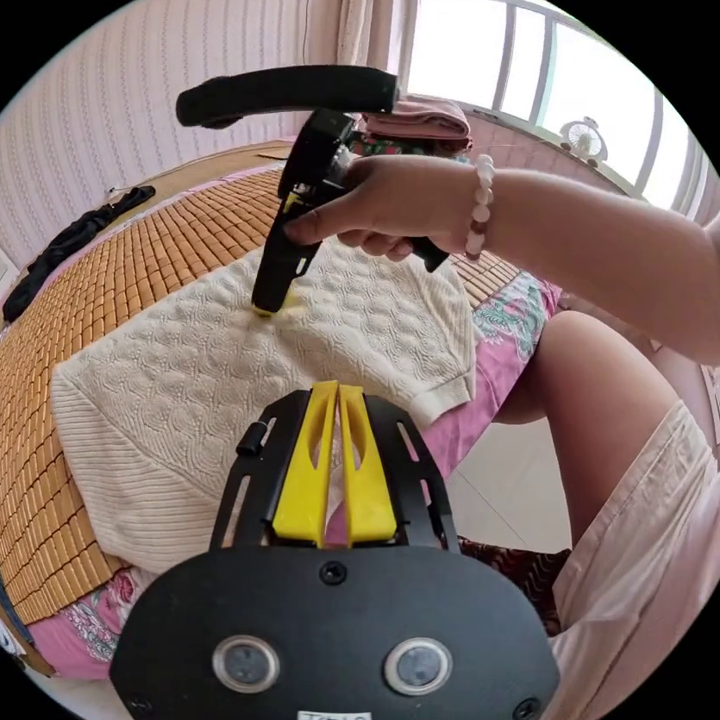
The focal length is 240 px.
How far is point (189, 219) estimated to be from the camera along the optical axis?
0.446m

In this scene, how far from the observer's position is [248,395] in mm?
203

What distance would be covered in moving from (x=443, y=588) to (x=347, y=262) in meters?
0.333

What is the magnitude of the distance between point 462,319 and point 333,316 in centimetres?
16.3

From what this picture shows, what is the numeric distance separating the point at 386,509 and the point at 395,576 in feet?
0.073

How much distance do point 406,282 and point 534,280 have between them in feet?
1.045

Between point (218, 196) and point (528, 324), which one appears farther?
point (218, 196)

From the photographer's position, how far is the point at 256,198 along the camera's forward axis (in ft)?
1.670

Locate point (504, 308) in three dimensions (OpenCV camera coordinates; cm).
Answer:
(22.2, -8.3, 33.6)

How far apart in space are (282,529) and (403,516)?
0.035 m

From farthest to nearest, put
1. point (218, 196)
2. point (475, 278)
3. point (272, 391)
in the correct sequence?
point (218, 196) > point (475, 278) > point (272, 391)

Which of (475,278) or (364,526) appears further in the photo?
(475,278)

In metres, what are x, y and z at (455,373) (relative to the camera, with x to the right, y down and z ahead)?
(0.102, 0.013, 0.247)

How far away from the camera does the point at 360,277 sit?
0.303 m

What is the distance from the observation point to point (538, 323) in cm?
35.5

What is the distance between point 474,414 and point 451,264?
0.230 m

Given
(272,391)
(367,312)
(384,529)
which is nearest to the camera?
(384,529)

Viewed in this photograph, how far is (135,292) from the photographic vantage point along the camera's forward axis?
0.949ft

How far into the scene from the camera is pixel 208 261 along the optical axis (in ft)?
1.124

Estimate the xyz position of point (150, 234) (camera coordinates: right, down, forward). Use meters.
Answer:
(-0.504, -0.325, 0.414)

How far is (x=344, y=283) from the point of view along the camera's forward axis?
29.3cm

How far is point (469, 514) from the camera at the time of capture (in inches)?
24.98

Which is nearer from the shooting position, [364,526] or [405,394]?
[364,526]
